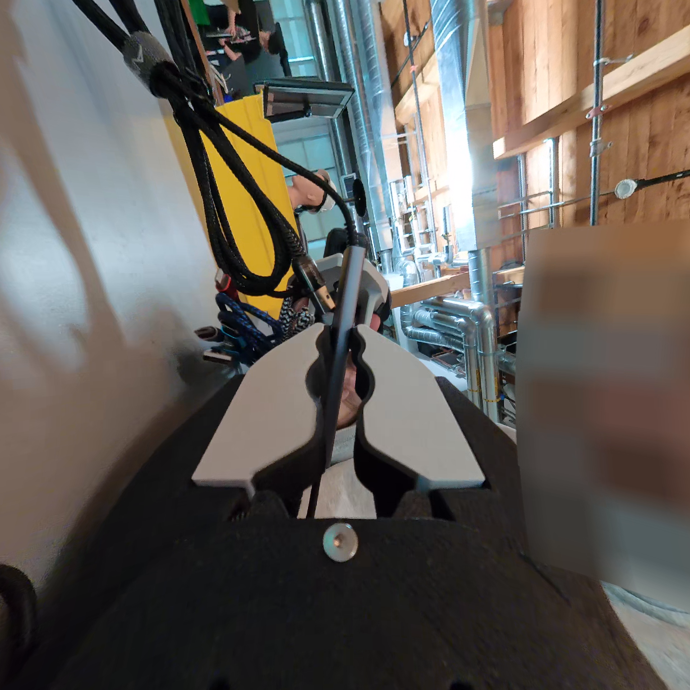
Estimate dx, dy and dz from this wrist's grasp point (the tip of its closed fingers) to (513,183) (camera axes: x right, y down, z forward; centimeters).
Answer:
(178.4, -170.5, 292.7)

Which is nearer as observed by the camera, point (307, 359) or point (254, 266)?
point (307, 359)

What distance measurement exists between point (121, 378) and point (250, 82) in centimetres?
480.9

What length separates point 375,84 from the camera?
416.8cm

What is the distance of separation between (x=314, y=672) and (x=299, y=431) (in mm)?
43

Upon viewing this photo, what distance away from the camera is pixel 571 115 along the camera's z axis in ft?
6.812

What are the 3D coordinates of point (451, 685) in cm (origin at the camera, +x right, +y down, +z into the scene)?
(1.5, 4.7, 4.0)

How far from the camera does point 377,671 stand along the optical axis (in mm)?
38

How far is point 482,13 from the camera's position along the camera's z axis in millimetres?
2174

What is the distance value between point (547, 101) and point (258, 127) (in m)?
3.428

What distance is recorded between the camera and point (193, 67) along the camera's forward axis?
5.32 inches

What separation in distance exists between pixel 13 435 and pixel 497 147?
11.705 ft

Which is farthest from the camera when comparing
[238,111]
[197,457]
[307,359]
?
[238,111]

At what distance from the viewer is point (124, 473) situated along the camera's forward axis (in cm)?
8.6

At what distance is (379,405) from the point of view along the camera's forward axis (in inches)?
3.23

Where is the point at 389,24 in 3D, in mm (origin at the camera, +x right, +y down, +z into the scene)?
(642, -4675, 4224)

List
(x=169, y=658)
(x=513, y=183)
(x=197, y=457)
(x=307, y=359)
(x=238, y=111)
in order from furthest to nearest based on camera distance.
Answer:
(x=513, y=183)
(x=238, y=111)
(x=307, y=359)
(x=197, y=457)
(x=169, y=658)

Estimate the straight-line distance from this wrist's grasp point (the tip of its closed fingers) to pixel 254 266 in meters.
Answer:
0.334

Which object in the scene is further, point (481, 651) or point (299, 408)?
point (299, 408)

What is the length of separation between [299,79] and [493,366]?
265.9 cm

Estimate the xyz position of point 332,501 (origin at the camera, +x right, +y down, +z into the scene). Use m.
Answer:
(-0.011, 0.137, 0.254)

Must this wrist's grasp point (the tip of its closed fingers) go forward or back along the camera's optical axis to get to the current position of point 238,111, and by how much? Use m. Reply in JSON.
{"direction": "forward", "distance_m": 0.229}

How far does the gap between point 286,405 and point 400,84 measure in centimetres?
595.8

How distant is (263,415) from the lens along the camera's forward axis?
79mm

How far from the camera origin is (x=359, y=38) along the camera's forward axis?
13.788 feet

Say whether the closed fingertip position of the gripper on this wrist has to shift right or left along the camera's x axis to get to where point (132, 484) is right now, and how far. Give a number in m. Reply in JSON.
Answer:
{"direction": "left", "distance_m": 0.045}

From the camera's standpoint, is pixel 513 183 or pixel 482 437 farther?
pixel 513 183
